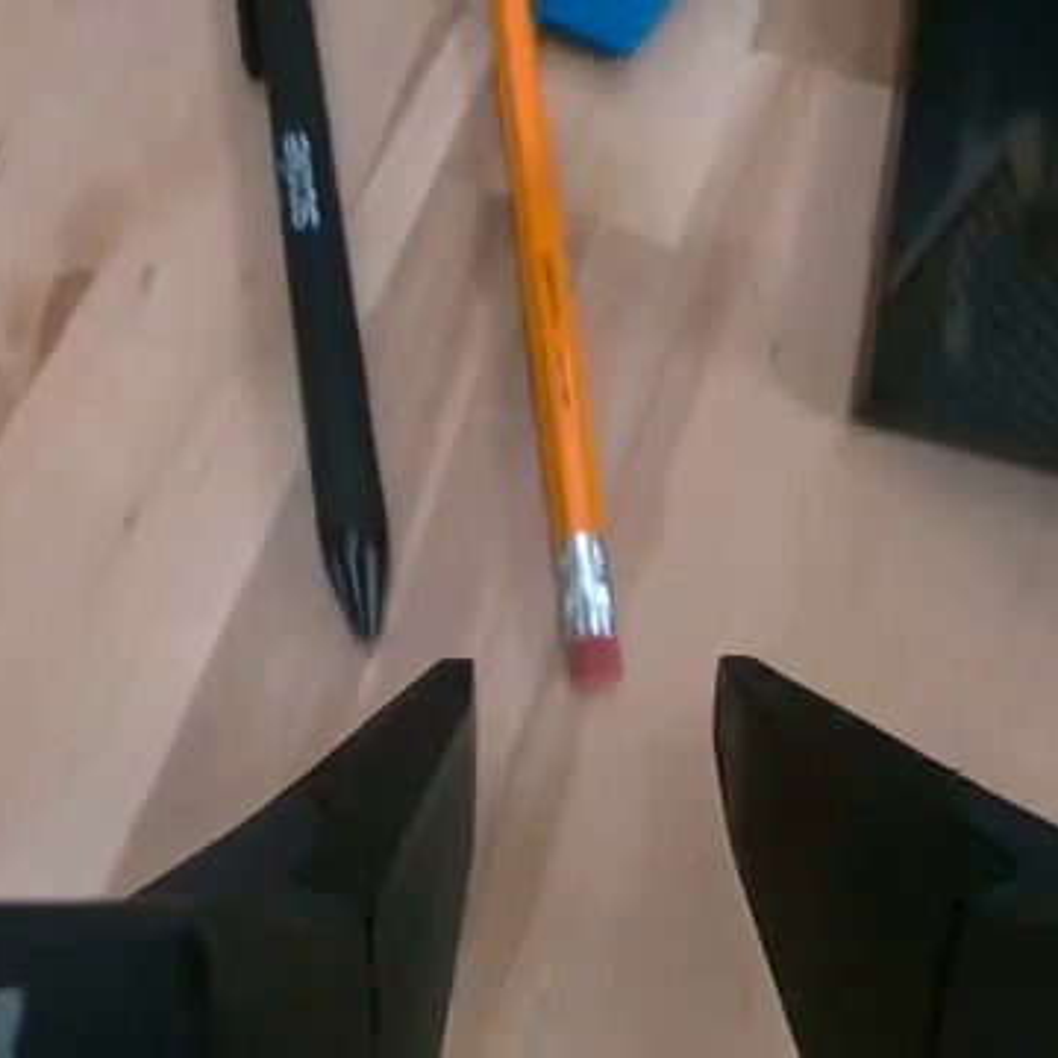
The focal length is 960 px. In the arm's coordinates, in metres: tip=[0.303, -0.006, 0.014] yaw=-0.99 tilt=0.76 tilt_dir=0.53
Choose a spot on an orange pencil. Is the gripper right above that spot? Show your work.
Orange pencil: pixel (545, 295)
Where the gripper would land: (581, 739)
Offset right in the picture ≈ -0.005 m
Offset up in the picture ≈ 0.068 m
Picture right, in the arm's axes = (cos(yaw), sin(yaw)) = (cos(-0.99), sin(-0.99)) = (0.549, -0.836)
Picture up, in the arm's axes = (-sin(yaw), cos(yaw)) = (0.836, 0.549)
Move = offset right * picture right + offset up * picture up = -0.005 * (0.549, -0.836) + 0.068 * (0.836, 0.549) = (0.054, 0.042) m
Target = tip + move = (0.303, -0.006) + (0.054, 0.042) = (0.357, 0.036) m
Length of the move = sqrt(0.054^2 + 0.042^2) = 0.068 m
Lined up (within 0.02 m)? 0.068 >= 0.02, so no
